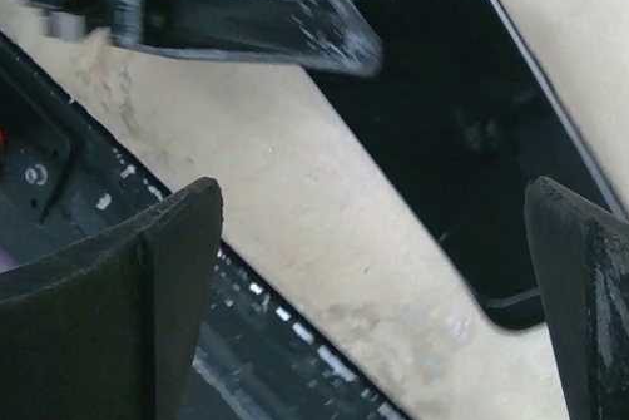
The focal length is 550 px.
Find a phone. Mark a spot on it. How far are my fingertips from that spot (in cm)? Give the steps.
Where the fingertips would meet: at (373, 188), depth ≈ 15.0 cm
Phone: at (456, 118), depth ≈ 19.8 cm
Forward = object depth − fingertip depth = 19.8 − 15.0 = 4.8 cm
Right of the fingertips ≈ 2.9 cm
Down from the fingertips ≈ -2.0 cm
Straight-line distance = √(forward² + right² + down²) = √(4.8² + 2.9² + (-2.0)²) = 6.0 cm
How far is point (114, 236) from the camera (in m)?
0.101
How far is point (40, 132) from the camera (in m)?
0.349
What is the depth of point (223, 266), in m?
0.307
